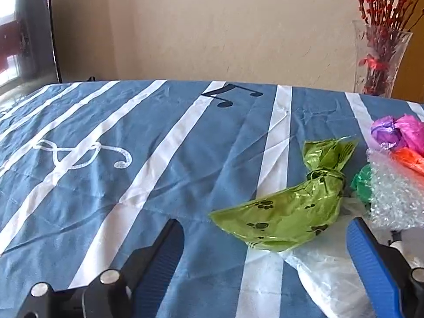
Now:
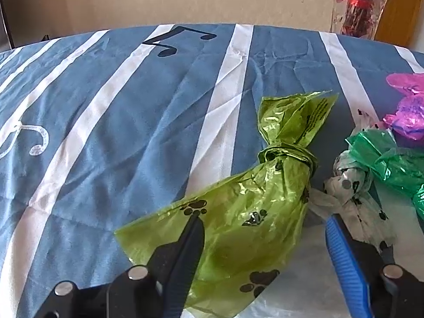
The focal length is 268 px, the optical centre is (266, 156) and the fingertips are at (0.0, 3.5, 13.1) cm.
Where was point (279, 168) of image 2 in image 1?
[322, 181]
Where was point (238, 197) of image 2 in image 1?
[294, 200]
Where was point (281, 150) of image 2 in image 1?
[322, 171]
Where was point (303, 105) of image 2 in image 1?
[335, 145]
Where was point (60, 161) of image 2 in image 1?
[146, 174]
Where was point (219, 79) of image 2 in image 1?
[271, 127]
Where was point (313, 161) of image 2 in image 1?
[345, 178]
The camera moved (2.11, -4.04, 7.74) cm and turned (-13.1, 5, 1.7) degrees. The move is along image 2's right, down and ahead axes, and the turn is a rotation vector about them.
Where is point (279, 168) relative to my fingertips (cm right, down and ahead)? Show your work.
In image 1: (322, 181)
Lens distortion: small
Corrected for the turn = (322, 181) rotated by (13.1, -5, -1.7) degrees = (298, 118)
Parallax in y = 118 − 168 = -50 px
Pixels from centre = 118 − 156 = -38 px
Depth = (focal length × move down − pixels from centre × move ahead) / parallax = (268 × (-4.04) − (-38) × 7.74) / (-50) = (-1082.72 − (-294.12)) / (-50) = -788.6 / (-50) = 15.8 cm
Right of the camera = (x − centre x) × depth / focal length = (279 − 266) × 15.8 / 268 = 0.8 cm
Down from the camera = (y − centre y) × depth / focal length = (168 − 156) × 15.8 / 268 = 0.7 cm
Offset = (right, down, depth) − fingertips = (0.8, 0.7, 15.8) − (0.0, 3.5, 13.1) = (0.8, -2.8, 2.7) cm
If I closed now, would that point be between the fingertips? no
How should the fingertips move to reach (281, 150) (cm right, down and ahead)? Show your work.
In image 1: (322, 171)
Lens distortion: small
Corrected for the turn = (322, 171) rotated by (13.1, -5, -1.7) degrees = (298, 108)
Parallax in y = 108 − 150 = -42 px
Pixels from centre = 108 − 156 = -48 px
Depth = (focal length × move down − pixels from centre × move ahead) / parallax = (268 × (-4.04) − (-48) × 7.74) / (-42) = (-1082.72 − (-371.52)) / (-42) = -711.2 / (-42) = 16.9 cm
Right of the camera = (x − centre x) × depth / focal length = (281 − 266) × 16.9 / 268 = 0.9 cm
Down from the camera = (y − centre y) × depth / focal length = (150 − 156) × 16.9 / 268 = -0.4 cm
Offset = (right, down, depth) − fingertips = (0.9, -0.4, 16.9) − (0.0, 3.5, 13.1) = (0.9, -3.9, 3.8) cm
If I closed now, would that point be between the fingertips? no
